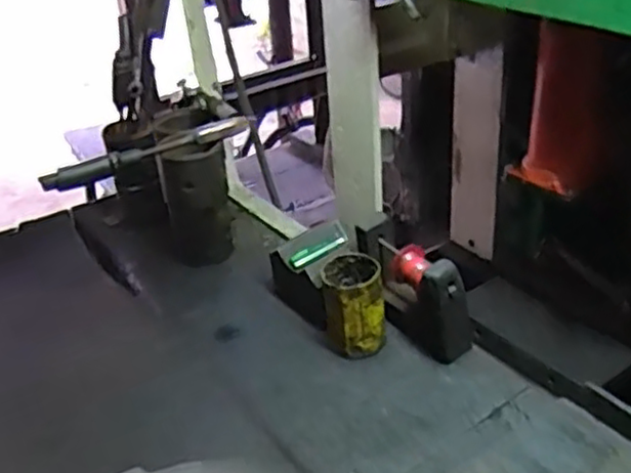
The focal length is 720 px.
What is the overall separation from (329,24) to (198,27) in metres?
0.216

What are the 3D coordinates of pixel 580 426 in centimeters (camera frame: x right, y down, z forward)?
(22.5, 16.2, 60.2)

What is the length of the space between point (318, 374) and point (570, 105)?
486 millimetres

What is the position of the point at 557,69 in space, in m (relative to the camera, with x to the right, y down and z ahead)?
(0.319, -0.220, 0.932)

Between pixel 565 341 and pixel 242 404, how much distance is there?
1.832 feet

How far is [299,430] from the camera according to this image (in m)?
0.854

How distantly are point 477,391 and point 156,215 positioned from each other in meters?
0.683

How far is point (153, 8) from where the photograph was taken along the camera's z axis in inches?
44.51

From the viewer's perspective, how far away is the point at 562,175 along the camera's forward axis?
1.006 metres

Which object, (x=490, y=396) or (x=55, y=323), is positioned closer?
(x=490, y=396)

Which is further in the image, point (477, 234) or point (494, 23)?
point (477, 234)

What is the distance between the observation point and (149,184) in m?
1.255

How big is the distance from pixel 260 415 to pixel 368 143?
561mm

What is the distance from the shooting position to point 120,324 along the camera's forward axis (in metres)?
1.085

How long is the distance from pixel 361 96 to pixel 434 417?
60.5 cm

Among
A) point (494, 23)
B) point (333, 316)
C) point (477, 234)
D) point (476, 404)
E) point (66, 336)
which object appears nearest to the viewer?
point (476, 404)

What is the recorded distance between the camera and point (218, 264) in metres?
1.158

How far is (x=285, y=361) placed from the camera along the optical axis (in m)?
0.946

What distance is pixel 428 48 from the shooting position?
1.351m

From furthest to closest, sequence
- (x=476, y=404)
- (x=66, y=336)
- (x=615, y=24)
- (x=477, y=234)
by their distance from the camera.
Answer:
(x=477, y=234) → (x=66, y=336) → (x=476, y=404) → (x=615, y=24)

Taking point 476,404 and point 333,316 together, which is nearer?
point 476,404

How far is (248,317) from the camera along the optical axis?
1017 mm

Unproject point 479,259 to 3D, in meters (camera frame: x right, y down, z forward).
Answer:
(0.354, 0.050, 1.533)
